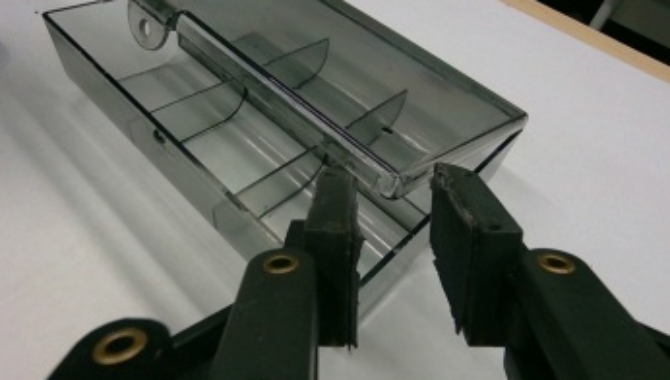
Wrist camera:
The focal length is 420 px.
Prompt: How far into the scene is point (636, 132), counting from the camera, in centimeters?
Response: It's about 27.1 cm away.

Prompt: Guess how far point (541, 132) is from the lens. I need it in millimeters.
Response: Somewhere near 257 mm.

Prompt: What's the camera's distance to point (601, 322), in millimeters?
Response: I'd say 57 mm.

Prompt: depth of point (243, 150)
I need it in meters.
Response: Approximately 0.210 m.

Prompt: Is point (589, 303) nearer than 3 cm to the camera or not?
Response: Nope.

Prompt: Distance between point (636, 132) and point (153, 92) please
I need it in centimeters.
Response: approx 30.5 cm

